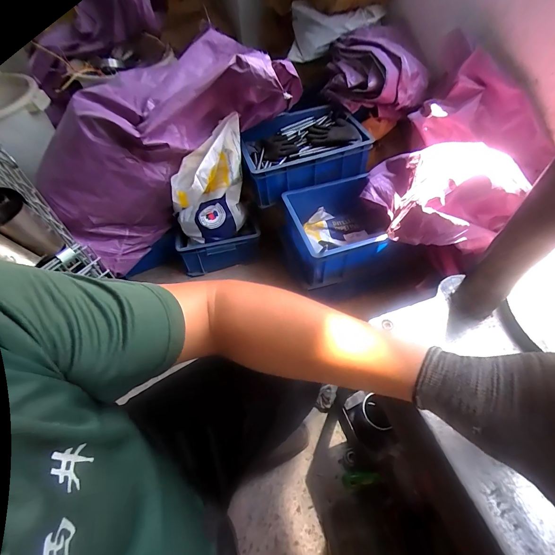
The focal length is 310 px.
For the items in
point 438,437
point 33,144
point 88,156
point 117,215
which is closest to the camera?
point 438,437

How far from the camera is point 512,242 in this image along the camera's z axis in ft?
1.387

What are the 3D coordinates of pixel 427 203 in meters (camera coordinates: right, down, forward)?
(0.333, -0.164, 0.684)

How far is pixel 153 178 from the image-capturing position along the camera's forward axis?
0.870 metres

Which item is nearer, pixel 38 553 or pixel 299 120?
pixel 38 553

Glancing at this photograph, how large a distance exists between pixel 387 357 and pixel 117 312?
243mm

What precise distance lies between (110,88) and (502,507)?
45.64 inches

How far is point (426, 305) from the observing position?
537 millimetres

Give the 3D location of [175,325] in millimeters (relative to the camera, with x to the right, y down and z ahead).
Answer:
(-103, 48, 312)

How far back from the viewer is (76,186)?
861 mm

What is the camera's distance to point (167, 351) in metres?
0.298

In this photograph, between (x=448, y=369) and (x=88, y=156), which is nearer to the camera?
(x=448, y=369)

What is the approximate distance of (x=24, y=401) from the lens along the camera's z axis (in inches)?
7.68

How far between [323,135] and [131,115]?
0.593 metres

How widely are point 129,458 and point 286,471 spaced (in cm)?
62.6

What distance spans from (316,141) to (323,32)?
50.5 centimetres

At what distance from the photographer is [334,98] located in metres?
1.124

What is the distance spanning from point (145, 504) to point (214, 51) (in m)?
1.013

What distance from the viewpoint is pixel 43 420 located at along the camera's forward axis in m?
0.201

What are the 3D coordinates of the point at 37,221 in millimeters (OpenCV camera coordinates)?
(-581, -135, 746)

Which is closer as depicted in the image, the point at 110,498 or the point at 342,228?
the point at 110,498

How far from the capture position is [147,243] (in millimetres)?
1018

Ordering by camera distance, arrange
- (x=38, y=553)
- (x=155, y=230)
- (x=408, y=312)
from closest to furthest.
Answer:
1. (x=38, y=553)
2. (x=408, y=312)
3. (x=155, y=230)
